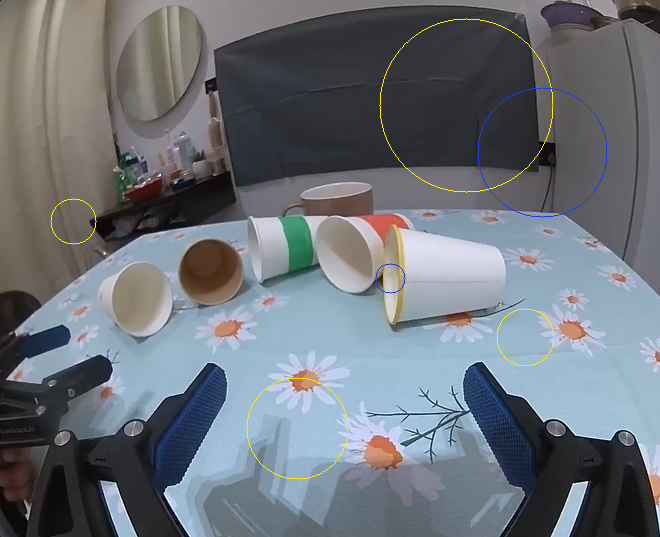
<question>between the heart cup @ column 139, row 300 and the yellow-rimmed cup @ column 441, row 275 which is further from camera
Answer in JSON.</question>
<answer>{"answer": "heart cup"}</answer>
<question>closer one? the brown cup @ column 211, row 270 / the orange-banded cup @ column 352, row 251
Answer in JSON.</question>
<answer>{"answer": "orange-banded cup"}</answer>
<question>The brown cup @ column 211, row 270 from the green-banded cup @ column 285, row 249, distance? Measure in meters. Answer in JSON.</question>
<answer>{"answer_m": 0.121}</answer>
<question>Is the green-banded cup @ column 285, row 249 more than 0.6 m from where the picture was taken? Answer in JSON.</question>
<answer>{"answer": false}</answer>
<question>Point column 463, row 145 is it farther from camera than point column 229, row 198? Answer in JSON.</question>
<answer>{"answer": false}</answer>
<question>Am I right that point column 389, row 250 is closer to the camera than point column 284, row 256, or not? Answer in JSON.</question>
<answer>{"answer": true}</answer>
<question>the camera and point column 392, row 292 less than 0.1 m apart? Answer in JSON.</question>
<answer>{"answer": false}</answer>
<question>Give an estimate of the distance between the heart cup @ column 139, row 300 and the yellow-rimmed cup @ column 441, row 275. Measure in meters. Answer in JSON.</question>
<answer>{"answer_m": 0.285}</answer>
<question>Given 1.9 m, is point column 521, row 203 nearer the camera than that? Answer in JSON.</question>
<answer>{"answer": true}</answer>
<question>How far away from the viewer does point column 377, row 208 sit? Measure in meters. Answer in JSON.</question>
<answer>{"answer_m": 1.030}</answer>
